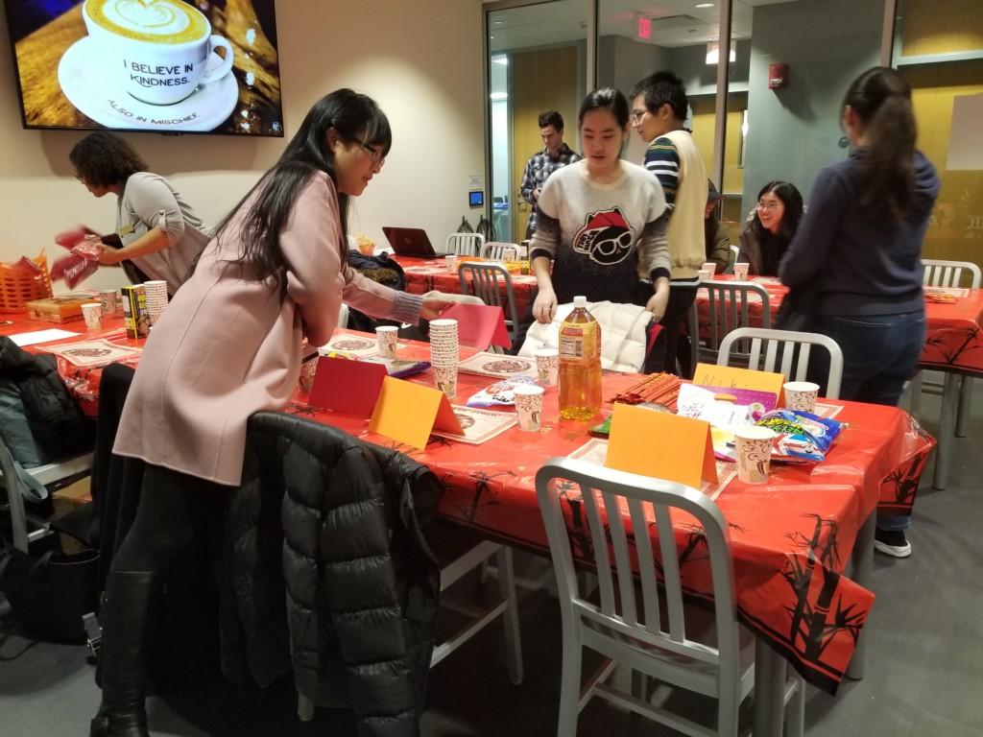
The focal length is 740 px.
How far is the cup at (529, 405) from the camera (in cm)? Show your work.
Endpoints: (528, 384), (525, 431)
Actual size: about 11.6 cm
Apparent size = sqrt((528 - 525)^2 + (431 - 384)^2) = 47 px
Depth = focal length * actual size / apparent size = 740 * 11.6 / 47 = 182.6 cm
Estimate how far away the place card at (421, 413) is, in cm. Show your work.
Endpoints: (375, 402), (463, 433)
Actual size: about 22.7 cm
Apparent size = sqrt((463 - 375)^2 + (433 - 402)^2) = 93 px
Depth = focal length * actual size / apparent size = 740 * 22.7 / 93 = 180.6 cm
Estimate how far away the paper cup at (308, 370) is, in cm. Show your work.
Endpoints: (316, 352), (306, 392)
Actual size: about 12.2 cm
Apparent size = sqrt((316 - 306)^2 + (392 - 352)^2) = 41 px
Depth = focal length * actual size / apparent size = 740 * 12.2 / 41 = 220.2 cm
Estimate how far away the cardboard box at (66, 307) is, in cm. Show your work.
Endpoints: (27, 315), (99, 300)
Actual size: about 35.4 cm
Apparent size = sqrt((99 - 27)^2 + (315 - 300)^2) = 74 px
Depth = focal length * actual size / apparent size = 740 * 35.4 / 74 = 354.0 cm
